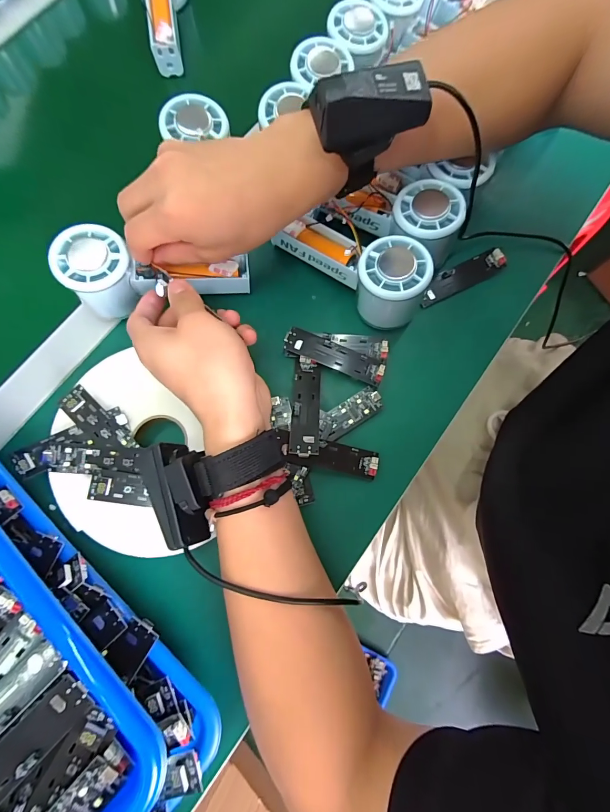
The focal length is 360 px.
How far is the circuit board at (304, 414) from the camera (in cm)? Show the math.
Edge pixels: (308, 359), (303, 459)
True size ~ 8.4 cm
Size in the image = sqrt((308 - 303)**2 + (459 - 359)**2) = 100 px
Depth = focal length * true size / size in the image = 360 * 8.4 / 100 = 30.2 cm
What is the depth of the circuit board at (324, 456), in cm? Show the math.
Edge pixels: (282, 443), (379, 465)
True size ~ 8.1 cm
Size in the image = sqrt((379 - 282)**2 + (465 - 443)**2) = 99 px
Depth = focal length * true size / size in the image = 360 * 8.1 / 99 = 29.5 cm
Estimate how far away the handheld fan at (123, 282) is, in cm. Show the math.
Edge pixels: (48, 249), (249, 292)
True size ~ 17.8 cm
Size in the image = sqrt((249 - 48)**2 + (292 - 249)**2) = 206 px
Depth = focal length * true size / size in the image = 360 * 17.8 / 206 = 31.1 cm
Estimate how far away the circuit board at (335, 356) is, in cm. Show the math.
Edge pixels: (283, 344), (386, 365)
True size ~ 9.3 cm
Size in the image = sqrt((386 - 283)**2 + (365 - 344)**2) = 105 px
Depth = focal length * true size / size in the image = 360 * 9.3 / 105 = 31.9 cm
